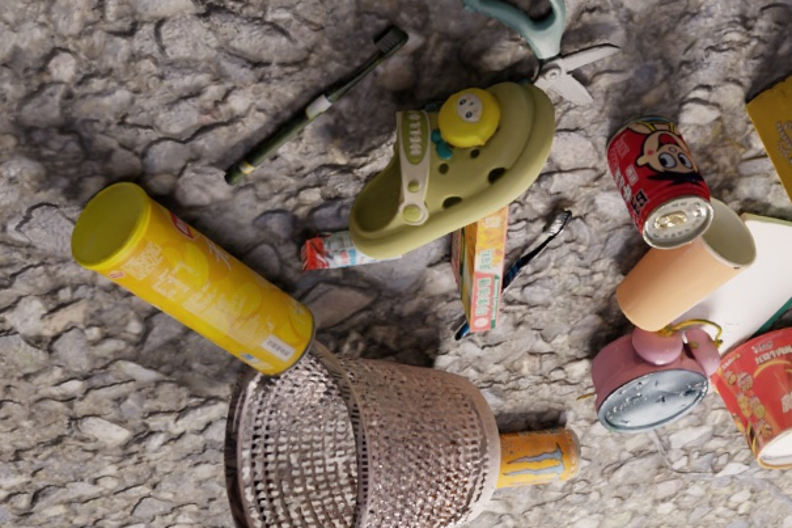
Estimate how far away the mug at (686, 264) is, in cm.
110.4
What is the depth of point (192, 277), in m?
0.920
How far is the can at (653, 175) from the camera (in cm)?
98.2
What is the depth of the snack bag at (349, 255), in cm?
100.3
